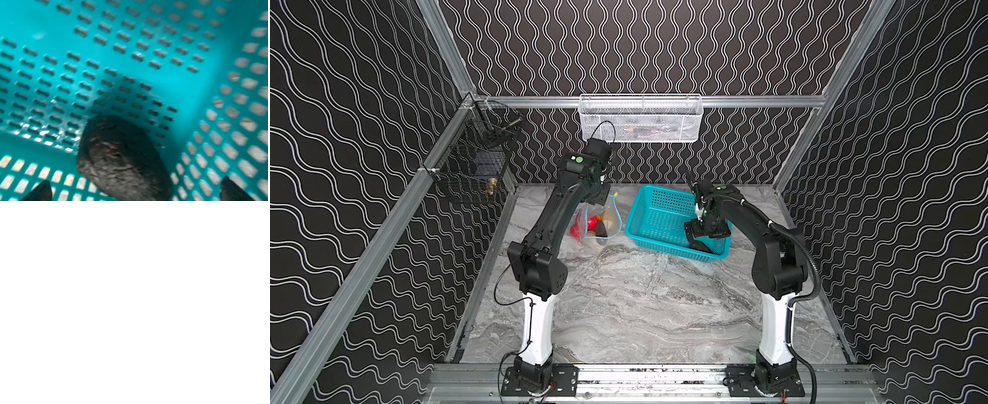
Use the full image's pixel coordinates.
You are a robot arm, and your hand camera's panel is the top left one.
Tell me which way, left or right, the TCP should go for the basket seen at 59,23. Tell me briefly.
The basket seen at 59,23 lies to the gripper's left.
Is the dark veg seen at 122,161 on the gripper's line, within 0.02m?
Yep.
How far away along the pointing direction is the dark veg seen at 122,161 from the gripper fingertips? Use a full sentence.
Moving straight along its axis, the tool tip reaches the level of the dark veg seen at 122,161 after 0.023m.
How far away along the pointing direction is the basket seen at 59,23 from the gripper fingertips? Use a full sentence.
Measured along the approach axis, the fingertips are short of the basket seen at 59,23 by 0.071m.
